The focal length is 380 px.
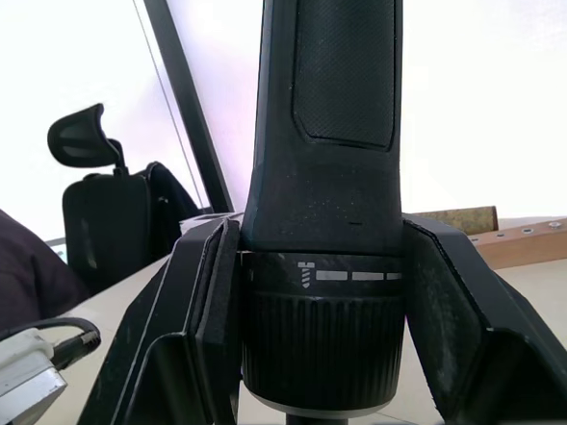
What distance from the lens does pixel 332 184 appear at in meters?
0.081

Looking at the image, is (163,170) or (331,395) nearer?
(331,395)

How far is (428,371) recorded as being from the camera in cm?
7.4

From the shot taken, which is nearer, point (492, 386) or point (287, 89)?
point (492, 386)

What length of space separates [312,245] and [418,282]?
0.076 feet

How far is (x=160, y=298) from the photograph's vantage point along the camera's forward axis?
6.2 cm

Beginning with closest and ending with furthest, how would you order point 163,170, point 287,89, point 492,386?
1. point 492,386
2. point 287,89
3. point 163,170

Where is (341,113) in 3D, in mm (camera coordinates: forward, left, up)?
(83, -13, 21)

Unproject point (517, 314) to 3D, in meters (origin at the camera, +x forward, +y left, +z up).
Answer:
(0.062, -0.038, -0.017)

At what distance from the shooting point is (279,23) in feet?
0.273

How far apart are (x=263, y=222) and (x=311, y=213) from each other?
0.010 m

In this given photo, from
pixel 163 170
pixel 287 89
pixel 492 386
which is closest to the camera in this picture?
pixel 492 386

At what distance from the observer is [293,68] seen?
8.2 centimetres

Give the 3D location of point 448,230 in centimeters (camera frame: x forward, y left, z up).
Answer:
(8.0, -3.5, -0.4)

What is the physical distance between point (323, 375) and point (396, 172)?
1.84 inches

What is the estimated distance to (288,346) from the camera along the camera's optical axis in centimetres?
7.7

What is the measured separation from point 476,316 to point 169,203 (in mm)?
993

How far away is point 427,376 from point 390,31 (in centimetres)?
7.5

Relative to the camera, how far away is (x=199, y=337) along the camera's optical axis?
58mm

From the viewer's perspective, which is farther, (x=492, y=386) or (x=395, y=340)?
(x=395, y=340)

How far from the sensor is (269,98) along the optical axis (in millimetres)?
83

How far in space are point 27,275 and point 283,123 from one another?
0.905 m

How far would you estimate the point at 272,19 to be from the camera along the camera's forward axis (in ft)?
0.276
